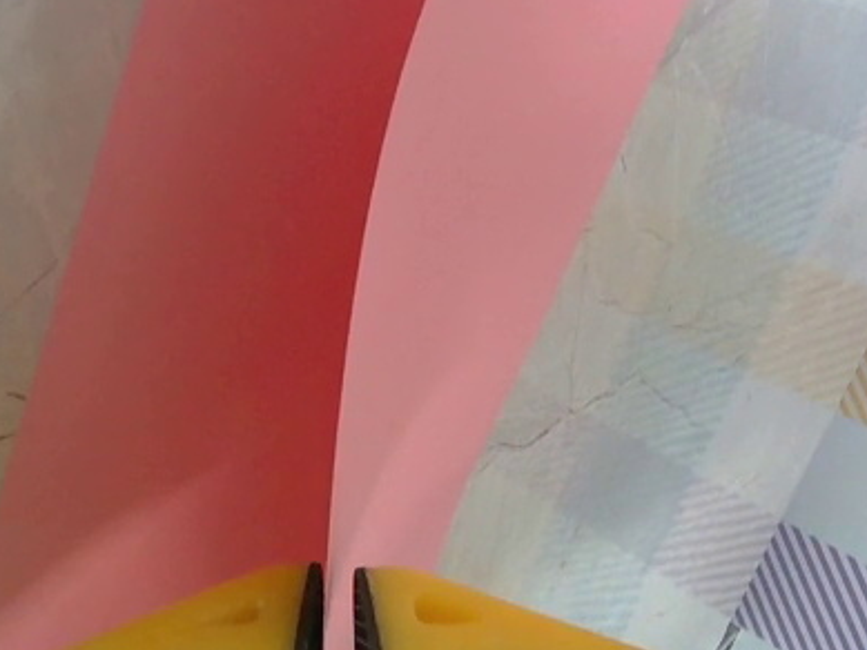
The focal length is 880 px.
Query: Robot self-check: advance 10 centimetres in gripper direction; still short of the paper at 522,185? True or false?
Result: false
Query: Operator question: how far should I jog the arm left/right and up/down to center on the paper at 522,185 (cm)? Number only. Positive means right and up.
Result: [3.0, 2.5]
